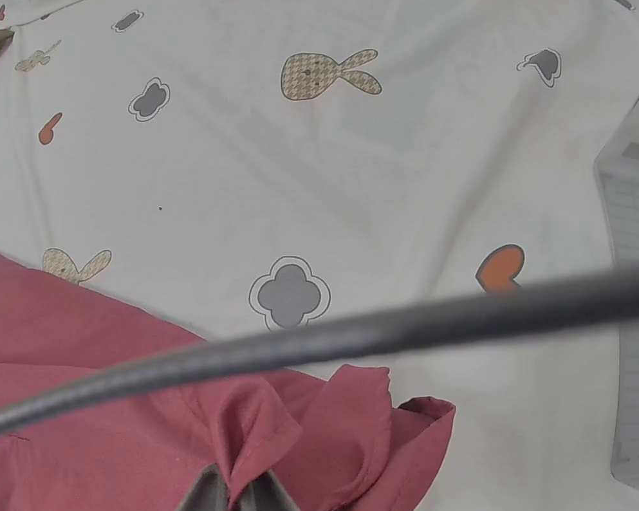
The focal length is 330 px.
<question>At what distance from the camera does pixel (409, 425) appear?</question>
<answer>About 15.2 cm from the camera.</answer>
<question>does pixel (479, 410) sit closer to the lens than pixel (43, 118) does
(yes/no)</question>
<answer>Yes</answer>
<question>pixel (370, 401) further than 9 cm from cam
(yes/no)</question>
<answer>Yes</answer>
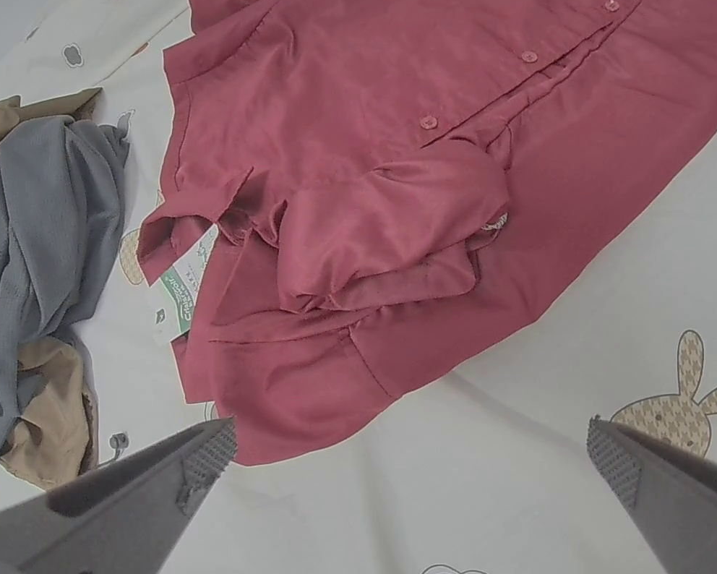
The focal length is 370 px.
<question>At what distance from the camera does pixel (298, 272) appear?</question>
<answer>About 19.7 cm from the camera.</answer>
<question>does pixel (481, 462) sit closer to the lens than pixel (227, 504) does
(yes/no)</question>
<answer>Yes</answer>
<question>pixel (316, 345) further than 11 cm from cam
(yes/no)</question>
<answer>Yes</answer>
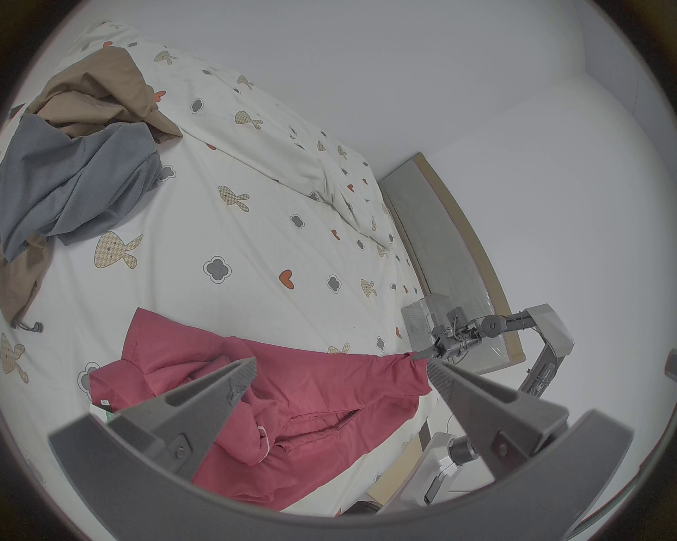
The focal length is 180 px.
<question>At what distance from the camera does pixel (431, 325) appear?</question>
<answer>About 61.4 cm from the camera.</answer>
<question>does pixel (227, 261) sit closer to the lens than pixel (351, 348) does
(yes/no)</question>
<answer>Yes</answer>
<question>pixel (297, 405) further than 60 cm from cam
(yes/no)</question>
<answer>No</answer>
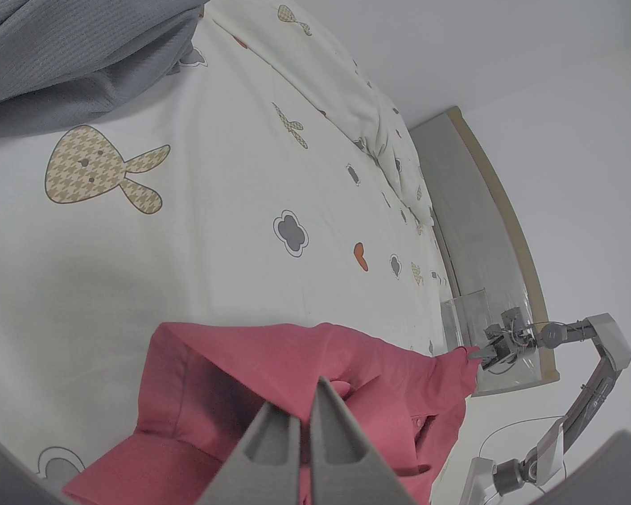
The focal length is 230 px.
<question>At what distance from the camera does pixel (304, 322) appear?</question>
<answer>About 20.1 cm from the camera.</answer>
<question>does pixel (125, 236) sit closer to the lens than pixel (308, 304) does
(yes/no)</question>
<answer>Yes</answer>
<question>pixel (381, 165) further than 30 cm from cam
(yes/no)</question>
<answer>Yes</answer>
